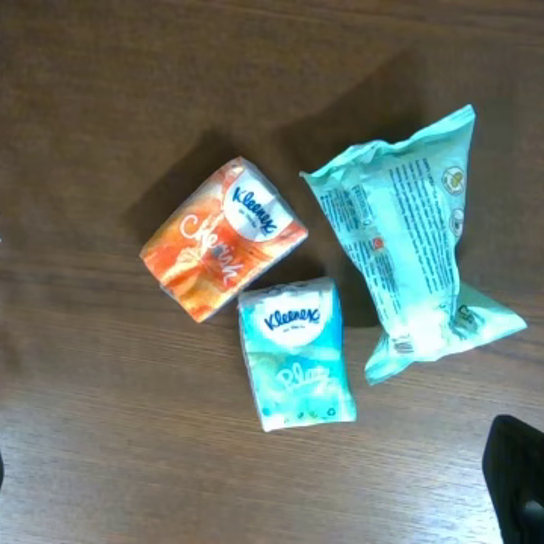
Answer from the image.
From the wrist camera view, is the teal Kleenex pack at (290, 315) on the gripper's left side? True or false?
false
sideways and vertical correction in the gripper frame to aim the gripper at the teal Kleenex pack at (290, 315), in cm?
Shift 2.3 centimetres right and 5.7 centimetres down.
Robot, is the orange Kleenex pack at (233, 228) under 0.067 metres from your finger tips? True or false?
false
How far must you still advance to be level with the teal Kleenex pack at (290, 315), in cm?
Estimated 14.6 centimetres.
